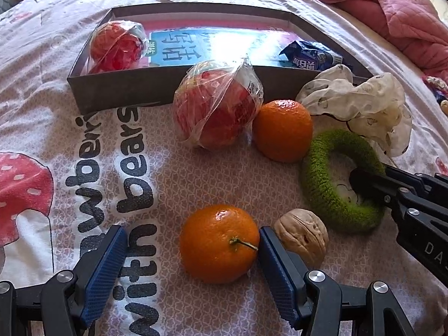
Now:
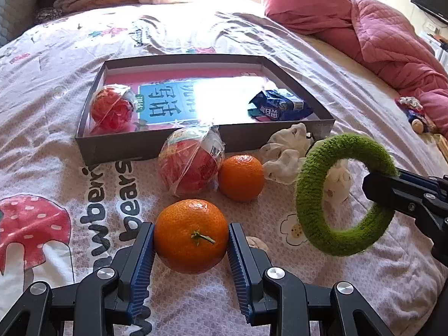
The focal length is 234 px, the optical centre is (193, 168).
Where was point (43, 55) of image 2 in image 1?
[46, 12]
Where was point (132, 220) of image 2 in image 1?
[135, 183]
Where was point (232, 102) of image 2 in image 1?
[259, 52]
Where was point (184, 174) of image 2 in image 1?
[212, 112]
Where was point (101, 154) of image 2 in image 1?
[100, 100]
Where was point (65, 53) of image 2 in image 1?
[69, 8]
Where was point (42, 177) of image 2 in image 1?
[28, 131]
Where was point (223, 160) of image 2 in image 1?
[262, 104]
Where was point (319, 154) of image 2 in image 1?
moved
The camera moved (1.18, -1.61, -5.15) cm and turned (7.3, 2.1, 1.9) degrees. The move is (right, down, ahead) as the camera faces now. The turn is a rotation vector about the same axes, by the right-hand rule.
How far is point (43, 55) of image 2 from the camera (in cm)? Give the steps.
Same point in image 1: (46, 12)
Lens distortion: too large to triangulate
Estimated depth ~ 44.3 cm
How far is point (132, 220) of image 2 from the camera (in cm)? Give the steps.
Same point in image 1: (135, 183)
Lens distortion: small
With the camera's turn undone = (135, 183) rotated by (-7.3, -2.1, -1.9) degrees = (126, 216)
Shift in x = 126 - 132 = -6 px, too small to triangulate
Estimated depth ~ 17.5 cm
